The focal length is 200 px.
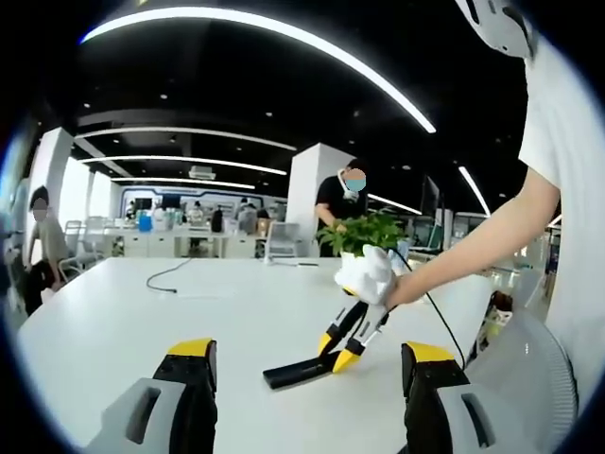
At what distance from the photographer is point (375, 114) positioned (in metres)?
2.247

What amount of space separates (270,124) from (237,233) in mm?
1829

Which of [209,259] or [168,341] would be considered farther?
[209,259]

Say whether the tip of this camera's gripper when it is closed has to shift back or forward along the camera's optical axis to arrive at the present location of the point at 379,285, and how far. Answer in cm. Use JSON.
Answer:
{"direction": "forward", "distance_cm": 13.5}

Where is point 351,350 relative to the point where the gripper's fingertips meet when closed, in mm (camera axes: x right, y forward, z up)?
(57, 144, -107)

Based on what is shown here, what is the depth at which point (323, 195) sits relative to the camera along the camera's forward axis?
163.8 centimetres

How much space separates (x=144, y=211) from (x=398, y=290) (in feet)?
17.100

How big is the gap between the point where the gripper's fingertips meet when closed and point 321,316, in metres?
0.403

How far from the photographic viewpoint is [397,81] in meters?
1.468

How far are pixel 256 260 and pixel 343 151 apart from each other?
117.95 inches

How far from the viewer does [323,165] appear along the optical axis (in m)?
3.149

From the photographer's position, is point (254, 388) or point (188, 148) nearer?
point (254, 388)

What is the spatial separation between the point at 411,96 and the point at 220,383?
8.617 ft

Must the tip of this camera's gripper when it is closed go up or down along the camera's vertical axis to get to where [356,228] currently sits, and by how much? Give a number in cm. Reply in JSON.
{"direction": "up", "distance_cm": 12.0}

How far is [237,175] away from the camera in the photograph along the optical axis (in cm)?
483.3

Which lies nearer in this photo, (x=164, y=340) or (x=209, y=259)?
(x=164, y=340)

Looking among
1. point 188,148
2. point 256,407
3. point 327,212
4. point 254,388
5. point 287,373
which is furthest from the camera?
point 188,148

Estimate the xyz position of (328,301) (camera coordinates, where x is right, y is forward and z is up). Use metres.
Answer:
(0.044, 0.613, -0.176)

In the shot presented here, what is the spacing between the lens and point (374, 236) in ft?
2.405

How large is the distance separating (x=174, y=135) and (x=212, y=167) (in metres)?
1.799

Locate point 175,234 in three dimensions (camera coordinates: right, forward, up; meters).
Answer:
(-1.915, 2.272, 0.155)

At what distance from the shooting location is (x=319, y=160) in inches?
122.05

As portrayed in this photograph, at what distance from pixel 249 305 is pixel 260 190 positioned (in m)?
5.004

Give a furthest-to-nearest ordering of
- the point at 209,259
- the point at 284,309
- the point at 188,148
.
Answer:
the point at 188,148 > the point at 209,259 > the point at 284,309

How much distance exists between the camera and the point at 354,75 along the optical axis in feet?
5.199

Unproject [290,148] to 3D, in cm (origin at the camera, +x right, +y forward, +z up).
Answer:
(-46.4, 354.3, 188.5)

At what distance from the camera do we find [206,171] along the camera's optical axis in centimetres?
459.9
